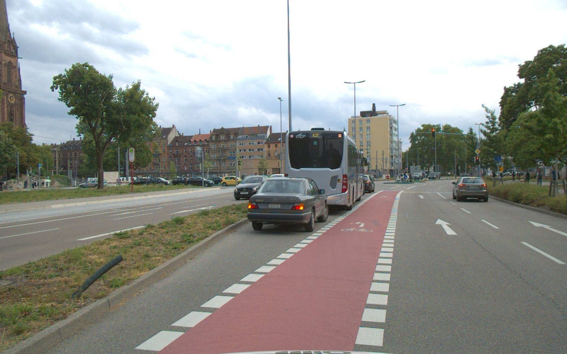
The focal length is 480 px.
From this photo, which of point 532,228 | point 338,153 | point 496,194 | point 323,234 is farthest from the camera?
point 496,194

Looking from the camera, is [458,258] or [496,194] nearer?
[458,258]

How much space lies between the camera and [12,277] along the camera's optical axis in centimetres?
674

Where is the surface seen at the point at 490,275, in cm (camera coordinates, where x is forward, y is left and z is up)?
(740, -315, -150)

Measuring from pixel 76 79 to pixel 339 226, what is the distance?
3543 centimetres

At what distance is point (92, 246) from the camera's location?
9.63 m

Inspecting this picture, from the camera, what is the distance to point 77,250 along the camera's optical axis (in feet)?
29.6

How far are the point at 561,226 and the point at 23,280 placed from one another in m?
14.4

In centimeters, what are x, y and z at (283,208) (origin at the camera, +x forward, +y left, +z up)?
(1227, 11, -84)

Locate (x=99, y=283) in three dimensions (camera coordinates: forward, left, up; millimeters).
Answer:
(5938, 2351, -1304)

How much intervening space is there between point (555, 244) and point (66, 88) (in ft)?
138

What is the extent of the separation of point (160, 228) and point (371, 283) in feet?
25.3

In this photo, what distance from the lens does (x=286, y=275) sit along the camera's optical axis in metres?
7.33

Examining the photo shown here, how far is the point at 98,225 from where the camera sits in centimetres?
1615

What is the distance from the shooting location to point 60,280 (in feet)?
21.5

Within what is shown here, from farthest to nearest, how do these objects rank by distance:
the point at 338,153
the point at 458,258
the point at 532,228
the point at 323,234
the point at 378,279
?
the point at 338,153 > the point at 532,228 > the point at 323,234 > the point at 458,258 > the point at 378,279

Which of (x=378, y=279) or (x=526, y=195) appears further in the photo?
(x=526, y=195)

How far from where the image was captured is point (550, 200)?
2039cm

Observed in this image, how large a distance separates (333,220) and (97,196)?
78.4 ft

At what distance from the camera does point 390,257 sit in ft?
29.2

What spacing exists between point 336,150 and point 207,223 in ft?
20.9

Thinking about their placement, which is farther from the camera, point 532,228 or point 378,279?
point 532,228

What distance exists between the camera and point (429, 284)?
6807 mm
